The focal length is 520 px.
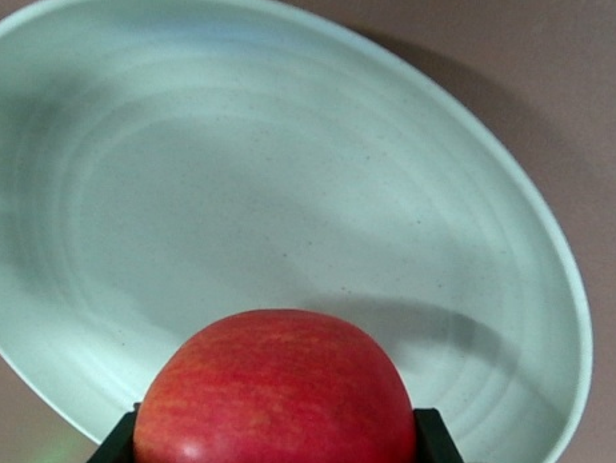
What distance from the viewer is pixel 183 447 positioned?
0.114 meters

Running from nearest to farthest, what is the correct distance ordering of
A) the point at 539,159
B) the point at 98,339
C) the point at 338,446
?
the point at 338,446, the point at 539,159, the point at 98,339

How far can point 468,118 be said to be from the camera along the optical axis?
12.1 centimetres

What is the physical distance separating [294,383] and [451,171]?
0.065 metres

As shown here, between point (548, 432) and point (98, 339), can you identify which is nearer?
point (548, 432)

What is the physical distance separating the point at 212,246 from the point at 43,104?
0.065m

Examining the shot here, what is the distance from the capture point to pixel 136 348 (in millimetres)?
213

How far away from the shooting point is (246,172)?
0.154 metres

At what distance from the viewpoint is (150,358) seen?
215 millimetres

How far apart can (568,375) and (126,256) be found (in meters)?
0.150

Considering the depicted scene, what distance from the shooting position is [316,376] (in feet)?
0.392

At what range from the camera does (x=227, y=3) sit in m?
0.114

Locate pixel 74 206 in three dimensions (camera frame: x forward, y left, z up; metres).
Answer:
(0.180, 0.081, 0.009)

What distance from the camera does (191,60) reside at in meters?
0.137

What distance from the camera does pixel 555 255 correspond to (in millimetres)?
127

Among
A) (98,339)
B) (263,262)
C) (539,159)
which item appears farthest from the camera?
(98,339)

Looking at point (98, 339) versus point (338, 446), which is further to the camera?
point (98, 339)

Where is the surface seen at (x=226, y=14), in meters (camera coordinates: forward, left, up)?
(0.120, 0.019, 0.050)

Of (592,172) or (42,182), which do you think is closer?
(592,172)

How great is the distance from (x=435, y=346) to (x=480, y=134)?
0.241 feet

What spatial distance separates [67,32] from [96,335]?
0.425 ft

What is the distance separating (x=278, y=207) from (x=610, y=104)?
9.1cm

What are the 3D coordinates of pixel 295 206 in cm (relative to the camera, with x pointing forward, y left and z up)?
(15.5, 0.4, 0.7)
